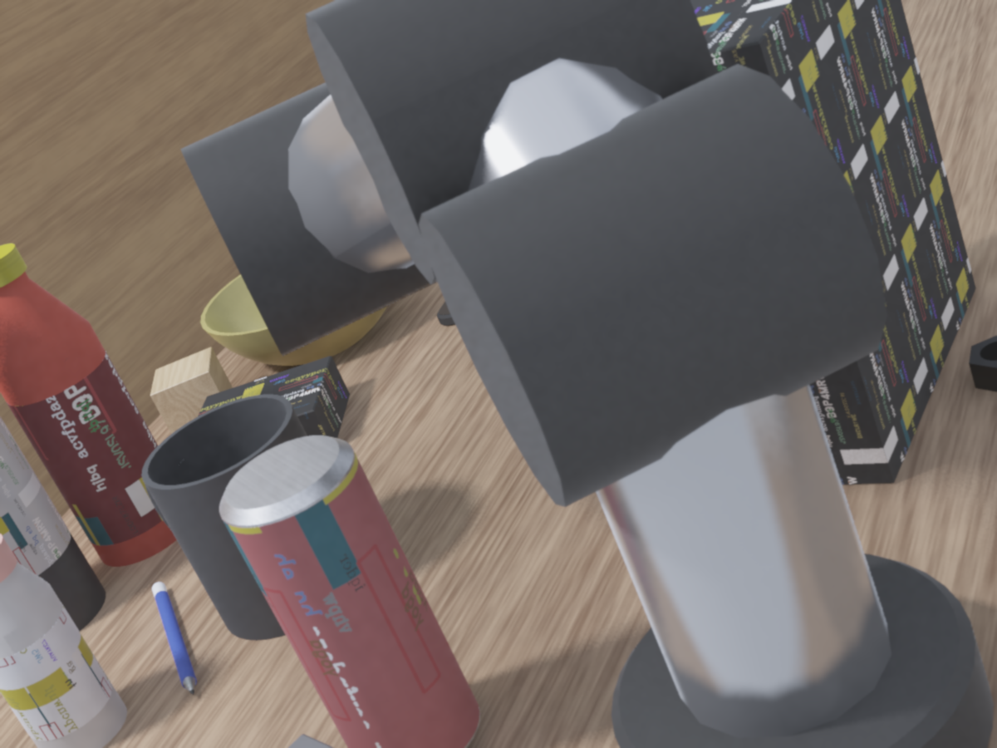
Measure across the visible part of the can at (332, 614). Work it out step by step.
Physical size: about 5.2 cm
Edges: (287, 637), (414, 575)
Size in pixels = sqrt((414 - 287)^2 + (637 - 575)^2) = 141 px
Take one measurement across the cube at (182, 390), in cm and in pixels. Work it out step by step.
Physical size: about 4.8 cm
Edges: (156, 405), (222, 369)
Size in pixels = sqrt((222 - 156)^2 + (405 - 369)^2) = 75 px
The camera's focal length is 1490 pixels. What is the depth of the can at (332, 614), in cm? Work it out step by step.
Distance from the camera = focal length * physical size / size in pixels = 1490 * 5.2 / 141 = 55.0 cm
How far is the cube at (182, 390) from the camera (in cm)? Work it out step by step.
Distance from the camera = focal length * physical size / size in pixels = 1490 * 4.8 / 75 = 95.4 cm
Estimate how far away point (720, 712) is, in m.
0.478
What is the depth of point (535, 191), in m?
0.409
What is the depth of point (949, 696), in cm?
46.3
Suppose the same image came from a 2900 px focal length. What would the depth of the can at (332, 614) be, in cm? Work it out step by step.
Distance from the camera = focal length * physical size / size in pixels = 2900 * 5.2 / 141 = 107.0 cm
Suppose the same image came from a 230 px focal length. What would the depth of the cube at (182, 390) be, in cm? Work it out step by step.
Distance from the camera = focal length * physical size / size in pixels = 230 * 4.8 / 75 = 14.7 cm
